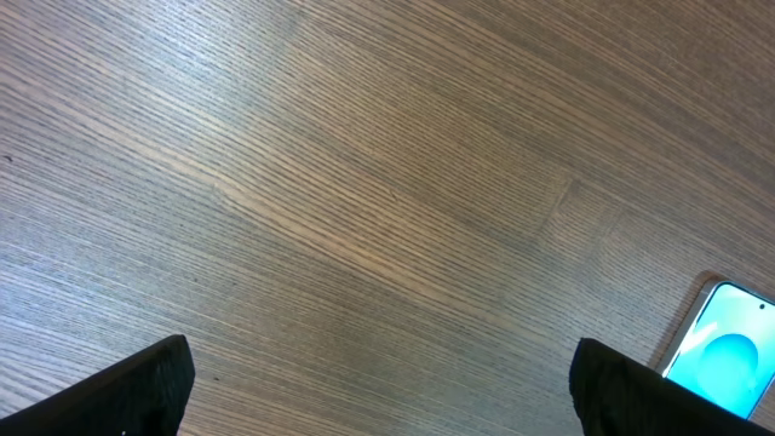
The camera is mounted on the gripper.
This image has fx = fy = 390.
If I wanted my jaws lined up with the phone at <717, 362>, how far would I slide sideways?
right by 20.3cm
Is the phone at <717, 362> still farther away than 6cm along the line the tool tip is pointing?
yes
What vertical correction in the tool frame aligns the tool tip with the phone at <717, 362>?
down by 11.2cm
